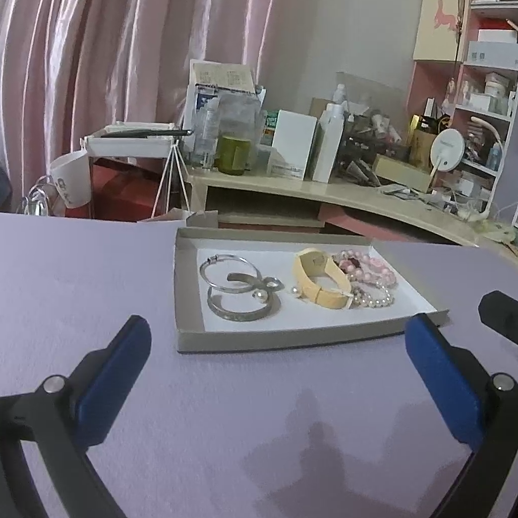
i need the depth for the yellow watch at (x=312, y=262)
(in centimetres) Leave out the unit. 37
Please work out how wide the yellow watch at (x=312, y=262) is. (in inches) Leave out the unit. 3
